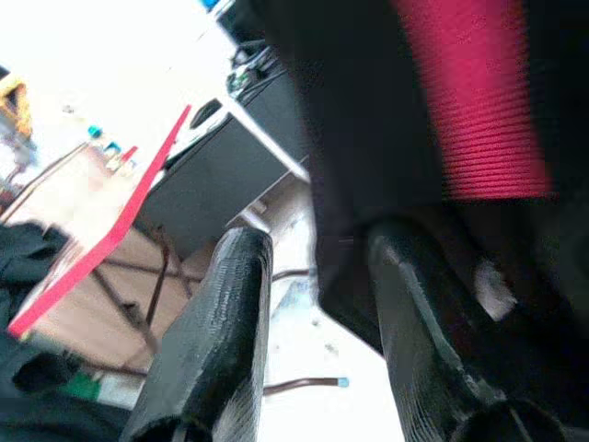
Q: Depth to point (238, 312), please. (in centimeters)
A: 6.2 cm.
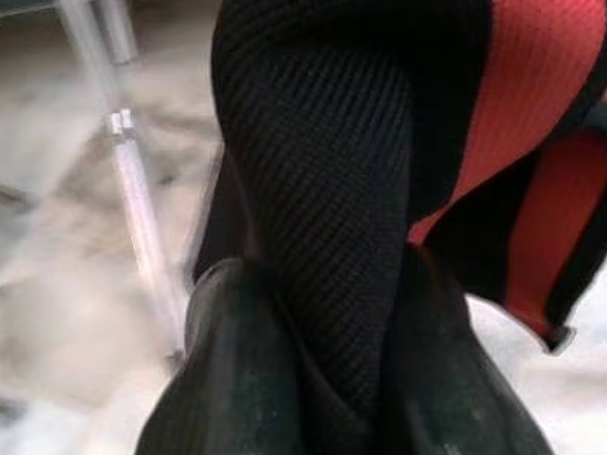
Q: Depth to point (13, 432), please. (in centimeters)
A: 82.5 cm.
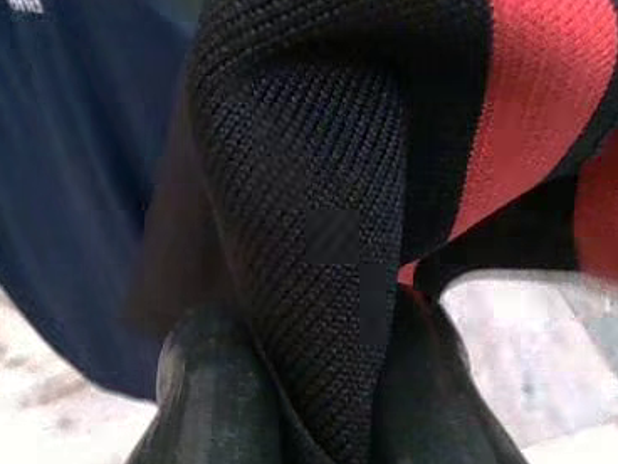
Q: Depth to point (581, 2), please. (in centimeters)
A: 6.7 cm.
